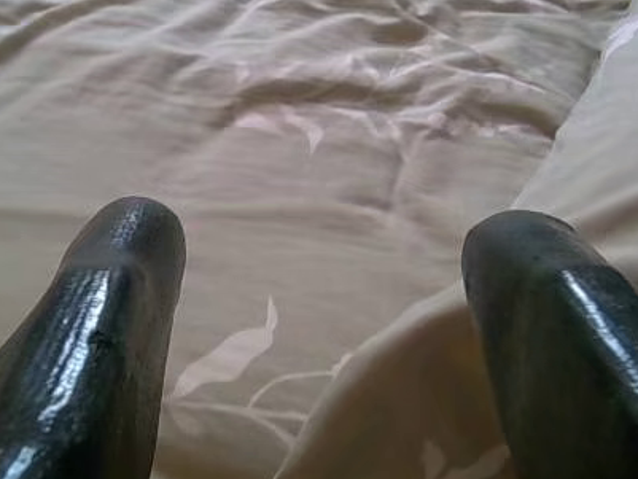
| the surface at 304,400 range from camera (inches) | 12 |
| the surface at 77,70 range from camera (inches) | 17 |
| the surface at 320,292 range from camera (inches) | 14 |
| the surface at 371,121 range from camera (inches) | 17 |
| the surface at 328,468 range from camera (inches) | 10 |
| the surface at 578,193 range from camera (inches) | 11 |
